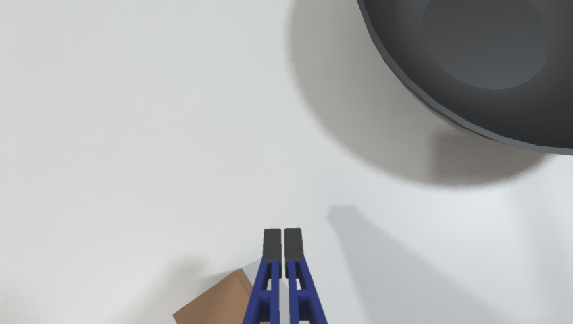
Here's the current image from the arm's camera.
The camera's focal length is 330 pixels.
I'd like the distance from the camera to the bowl at (484, 64).
approx. 20.4 cm
I'd like to know the distance between point (481, 309) and point (493, 322).
approx. 0.8 cm
Give the depth of point (500, 50) relative to the camera.
approx. 20.6 cm
Determine whether point (353, 142) is located at a distance greater than 30 cm from the camera. Write 1 for yes and 0 for no.
0
distance camera point (461, 63)
approx. 20.4 cm
How far does the bowl at (484, 64) sit from point (522, 192)?
approx. 8.1 cm
